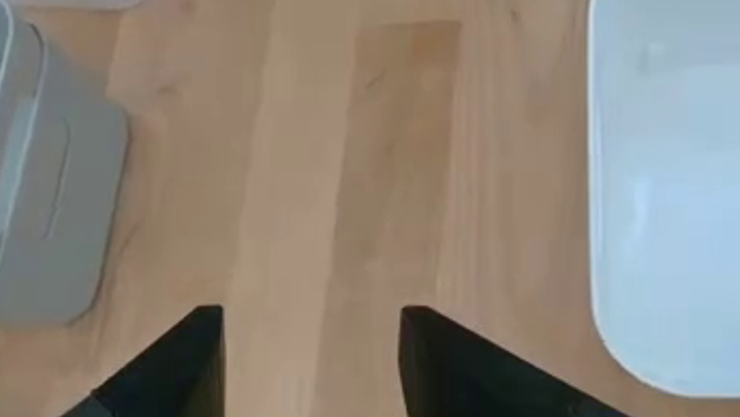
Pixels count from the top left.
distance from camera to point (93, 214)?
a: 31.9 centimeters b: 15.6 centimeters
a
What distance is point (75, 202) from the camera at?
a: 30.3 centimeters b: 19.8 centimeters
a
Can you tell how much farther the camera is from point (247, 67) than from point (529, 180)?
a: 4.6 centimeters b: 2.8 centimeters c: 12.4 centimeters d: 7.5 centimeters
a
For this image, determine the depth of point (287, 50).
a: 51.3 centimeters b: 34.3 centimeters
b
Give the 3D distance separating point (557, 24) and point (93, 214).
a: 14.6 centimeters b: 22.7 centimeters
b
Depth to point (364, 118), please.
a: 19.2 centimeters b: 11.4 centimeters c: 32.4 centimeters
c
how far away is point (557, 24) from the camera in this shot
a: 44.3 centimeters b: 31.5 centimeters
b
